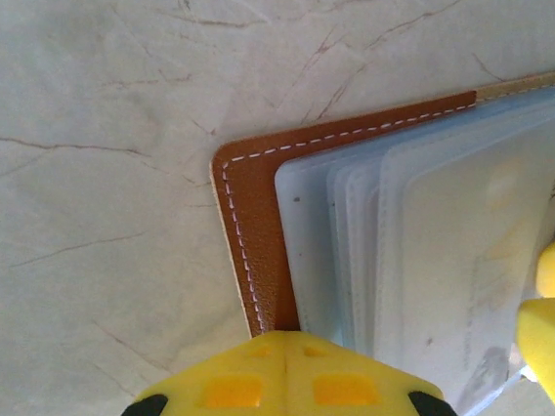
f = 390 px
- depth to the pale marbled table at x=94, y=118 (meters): 0.07
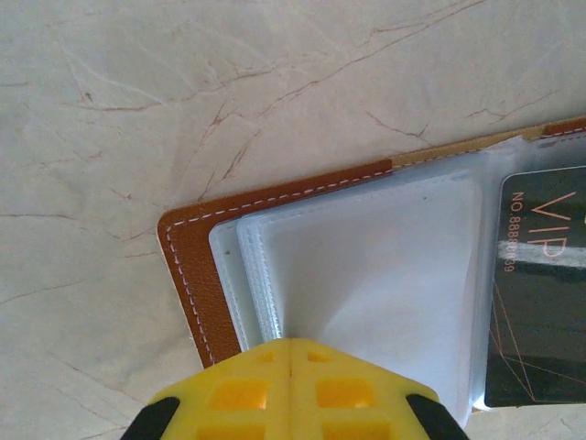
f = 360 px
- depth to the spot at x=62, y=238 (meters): 0.08
